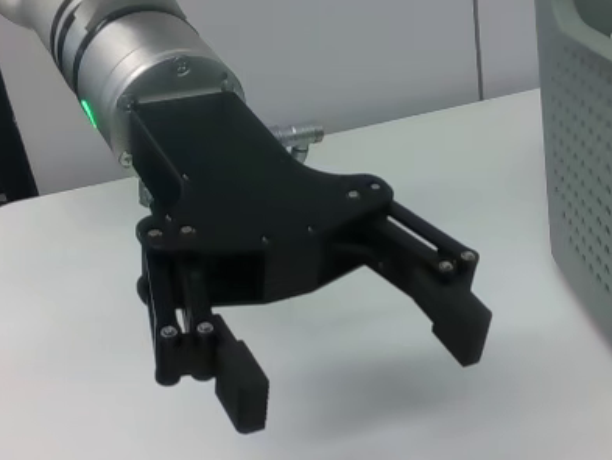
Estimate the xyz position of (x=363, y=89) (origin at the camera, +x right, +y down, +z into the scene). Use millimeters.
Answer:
(49, -121, 810)

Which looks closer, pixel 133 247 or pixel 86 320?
pixel 86 320

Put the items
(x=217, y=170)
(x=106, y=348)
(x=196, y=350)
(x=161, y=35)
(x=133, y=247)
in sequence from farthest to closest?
(x=133, y=247) > (x=106, y=348) > (x=161, y=35) > (x=217, y=170) > (x=196, y=350)

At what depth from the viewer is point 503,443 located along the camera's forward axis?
0.421 m

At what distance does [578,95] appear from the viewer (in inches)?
17.14

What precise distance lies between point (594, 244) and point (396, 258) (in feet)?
0.522

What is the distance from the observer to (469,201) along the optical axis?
0.639 m

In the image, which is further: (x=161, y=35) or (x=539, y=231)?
(x=539, y=231)

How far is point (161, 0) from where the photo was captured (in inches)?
16.43

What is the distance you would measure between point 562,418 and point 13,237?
44.4cm

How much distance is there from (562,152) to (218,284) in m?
0.226

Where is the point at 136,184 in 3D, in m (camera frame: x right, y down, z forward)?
(-0.137, -0.037, 0.763)

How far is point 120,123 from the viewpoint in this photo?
1.277 ft

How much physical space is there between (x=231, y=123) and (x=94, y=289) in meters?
0.274

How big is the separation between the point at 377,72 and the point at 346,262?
48.6 centimetres

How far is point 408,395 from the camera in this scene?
0.461 m

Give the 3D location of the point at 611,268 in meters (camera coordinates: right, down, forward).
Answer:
(0.142, 0.018, 0.442)

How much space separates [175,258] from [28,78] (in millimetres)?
509

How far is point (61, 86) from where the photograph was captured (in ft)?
2.545

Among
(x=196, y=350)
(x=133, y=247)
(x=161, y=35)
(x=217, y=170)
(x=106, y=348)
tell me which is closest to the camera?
(x=196, y=350)

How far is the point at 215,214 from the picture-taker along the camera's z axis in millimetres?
327

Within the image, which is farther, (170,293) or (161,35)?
(161,35)

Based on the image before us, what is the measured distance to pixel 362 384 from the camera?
47.5 cm
